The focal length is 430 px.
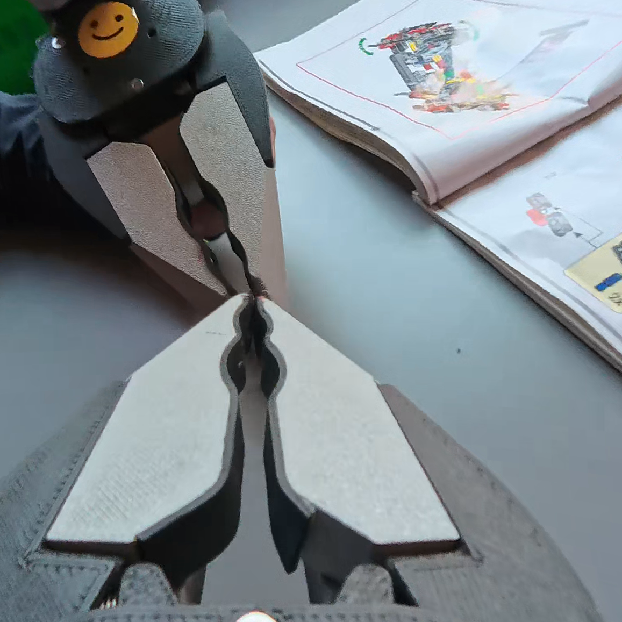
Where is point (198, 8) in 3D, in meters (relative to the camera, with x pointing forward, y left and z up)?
(0.176, 0.047, 0.117)

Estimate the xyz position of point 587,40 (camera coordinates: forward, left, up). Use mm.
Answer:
(297, -159, 158)

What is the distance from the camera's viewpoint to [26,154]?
1.008ft

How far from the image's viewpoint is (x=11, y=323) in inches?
11.30

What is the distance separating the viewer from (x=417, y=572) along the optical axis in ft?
0.198

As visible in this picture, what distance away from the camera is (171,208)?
0.529 feet

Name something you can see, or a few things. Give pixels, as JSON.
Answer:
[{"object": "pale strip", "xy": [217, 248]}]

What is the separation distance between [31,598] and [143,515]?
0.057 feet

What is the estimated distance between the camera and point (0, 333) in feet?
0.932

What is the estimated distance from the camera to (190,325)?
254 millimetres

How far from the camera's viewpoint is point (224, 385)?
0.092 m

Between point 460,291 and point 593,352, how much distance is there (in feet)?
0.200

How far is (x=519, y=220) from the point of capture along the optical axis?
241 mm
